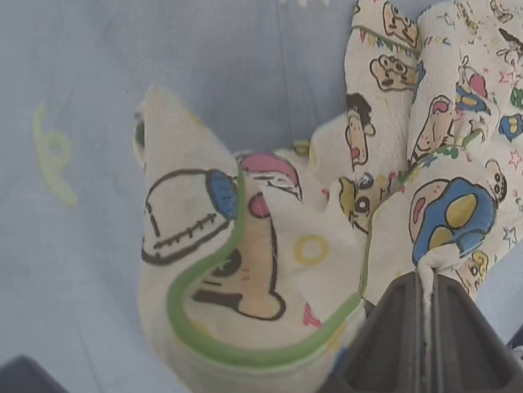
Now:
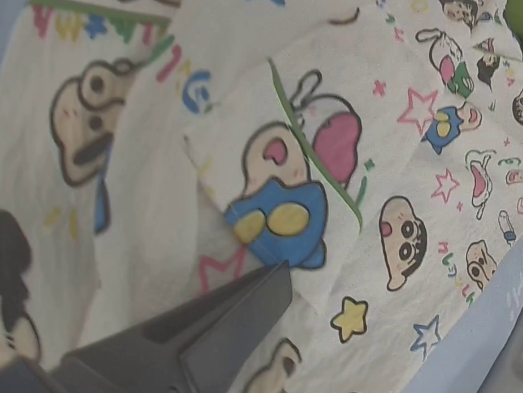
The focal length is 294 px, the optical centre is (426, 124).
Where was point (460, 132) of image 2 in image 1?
[522, 130]
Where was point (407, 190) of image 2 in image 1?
[497, 157]
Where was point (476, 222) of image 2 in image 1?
out of view
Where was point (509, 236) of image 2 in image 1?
out of view
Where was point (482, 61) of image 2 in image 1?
out of view
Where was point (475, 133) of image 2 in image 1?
out of view
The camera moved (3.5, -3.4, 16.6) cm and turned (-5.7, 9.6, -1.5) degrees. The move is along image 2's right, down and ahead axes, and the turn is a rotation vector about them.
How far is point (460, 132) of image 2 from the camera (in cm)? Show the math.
In image 1: (522, 130)
Lens distortion: small
Corrected for the turn = (522, 130) rotated by (5.7, -9.6, 1.5) degrees = (470, 103)
Shift in y = 103 - 132 = -29 px
Pixels from centre = 103 - 124 = -21 px
Depth = (focal length * move down - pixels from centre * move ahead) / shift = (294 * (-3.4) - (-21) * 16.6) / (-29) = (-999.6 - (-348.6)) / (-29) = -651 / (-29) = 22.4 cm
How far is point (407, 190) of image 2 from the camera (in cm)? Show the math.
In image 1: (497, 157)
Lens distortion: small
Corrected for the turn = (497, 157) rotated by (5.7, -9.6, 1.5) degrees = (446, 128)
Shift in y = 128 - 190 = -62 px
Pixels from centre = 128 - 124 = 4 px
Depth = (focal length * move down - pixels from centre * move ahead) / shift = (294 * (-3.4) - 4 * 16.6) / (-62) = (-999.6 - 66.4) / (-62) = -1066 / (-62) = 17.2 cm
